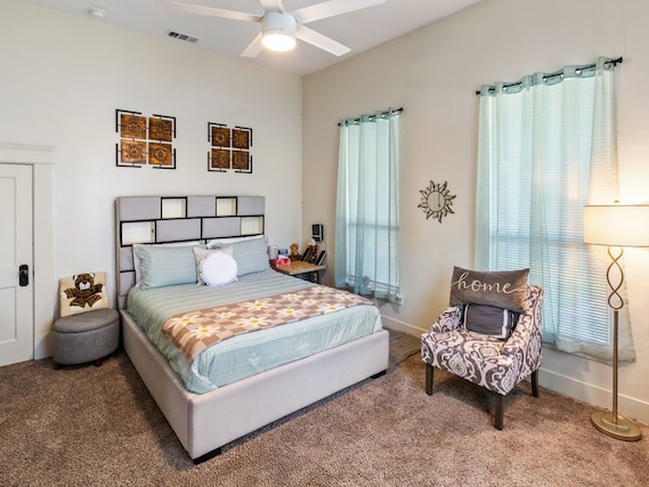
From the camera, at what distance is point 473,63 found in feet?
11.0

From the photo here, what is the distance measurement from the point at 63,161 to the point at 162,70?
56.3 inches

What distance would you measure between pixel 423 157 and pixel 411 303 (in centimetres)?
159

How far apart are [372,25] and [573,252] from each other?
2.83m

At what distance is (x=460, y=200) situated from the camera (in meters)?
3.53

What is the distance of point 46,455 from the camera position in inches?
86.7

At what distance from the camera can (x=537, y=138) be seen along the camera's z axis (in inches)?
113

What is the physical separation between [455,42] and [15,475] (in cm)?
456

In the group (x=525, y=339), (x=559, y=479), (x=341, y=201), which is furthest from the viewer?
(x=341, y=201)

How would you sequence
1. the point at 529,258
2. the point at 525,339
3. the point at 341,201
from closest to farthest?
the point at 525,339, the point at 529,258, the point at 341,201

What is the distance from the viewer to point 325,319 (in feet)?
9.16

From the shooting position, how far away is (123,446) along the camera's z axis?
89.8 inches

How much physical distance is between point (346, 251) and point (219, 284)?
1.66 m

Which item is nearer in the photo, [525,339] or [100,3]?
[525,339]

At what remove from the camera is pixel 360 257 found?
444 cm

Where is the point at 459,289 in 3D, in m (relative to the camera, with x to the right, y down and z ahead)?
(1.12, 0.38, 3.04)

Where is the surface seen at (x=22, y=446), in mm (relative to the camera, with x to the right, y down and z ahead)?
(-1841, 1238, 2281)

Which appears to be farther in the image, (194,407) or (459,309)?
(459,309)

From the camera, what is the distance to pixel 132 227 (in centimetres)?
396

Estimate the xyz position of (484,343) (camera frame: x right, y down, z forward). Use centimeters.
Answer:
(116, 73, 265)

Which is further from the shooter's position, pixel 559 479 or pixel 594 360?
pixel 594 360

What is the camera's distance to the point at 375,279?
14.3 feet

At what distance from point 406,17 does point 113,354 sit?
14.2ft
